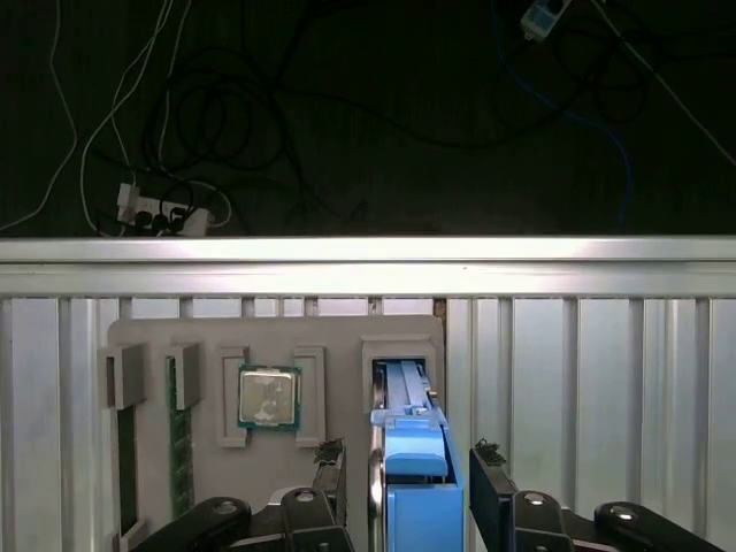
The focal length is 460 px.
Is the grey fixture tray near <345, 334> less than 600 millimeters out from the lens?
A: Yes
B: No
A
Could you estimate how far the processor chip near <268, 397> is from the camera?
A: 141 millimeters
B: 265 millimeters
B
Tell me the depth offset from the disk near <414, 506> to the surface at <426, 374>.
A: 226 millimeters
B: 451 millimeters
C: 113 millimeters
C
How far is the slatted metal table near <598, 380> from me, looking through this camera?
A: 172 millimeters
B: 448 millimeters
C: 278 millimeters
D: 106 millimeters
C
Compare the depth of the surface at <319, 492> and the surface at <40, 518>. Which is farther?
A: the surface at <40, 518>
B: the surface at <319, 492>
A
